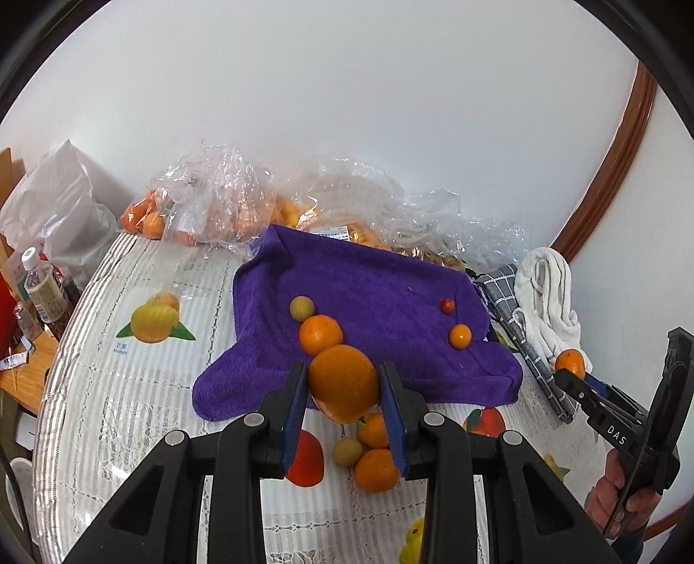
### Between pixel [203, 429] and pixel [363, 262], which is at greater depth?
pixel [363, 262]

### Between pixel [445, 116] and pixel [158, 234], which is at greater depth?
pixel [445, 116]

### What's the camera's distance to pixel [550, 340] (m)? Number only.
0.357

